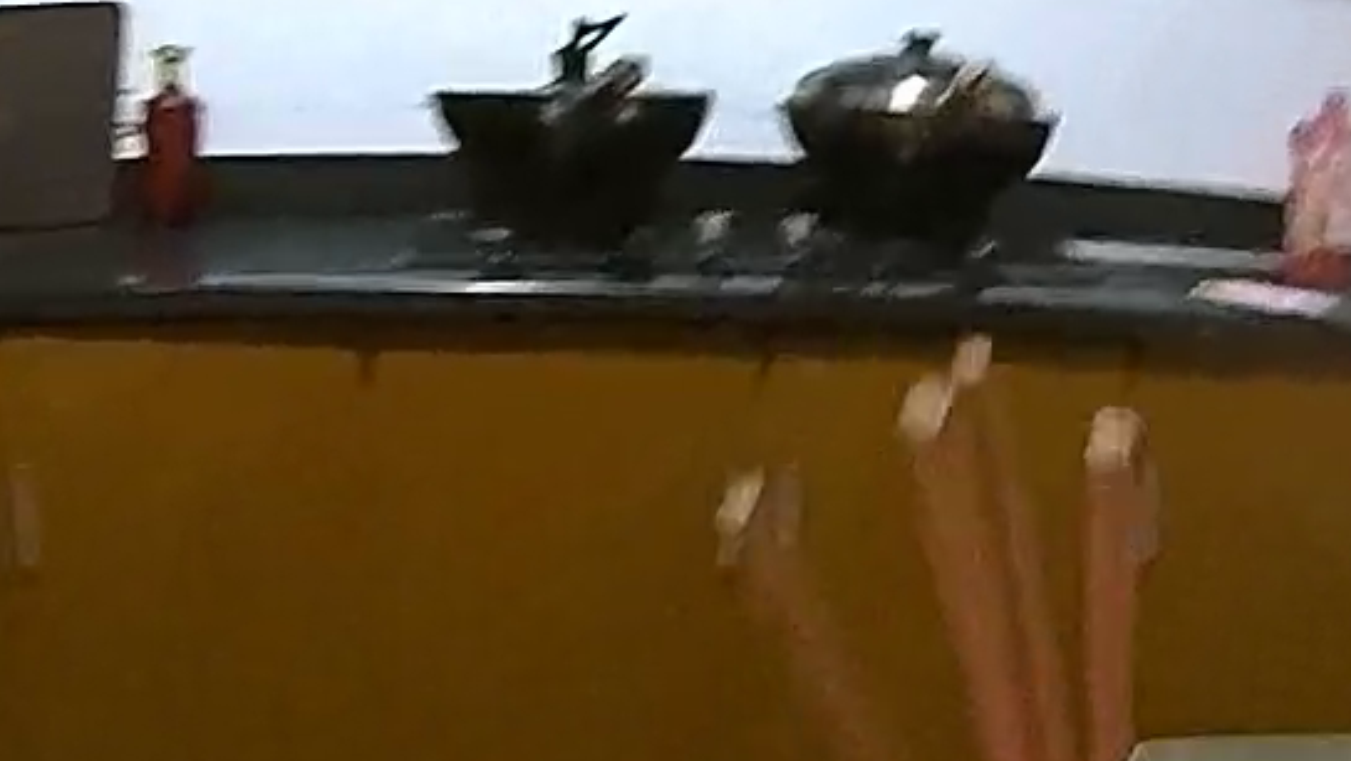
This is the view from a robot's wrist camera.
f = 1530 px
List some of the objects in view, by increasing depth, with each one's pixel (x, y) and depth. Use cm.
black pot with lid: [583, 157]; 156.8 cm
black pot with lid: [918, 142]; 163.3 cm

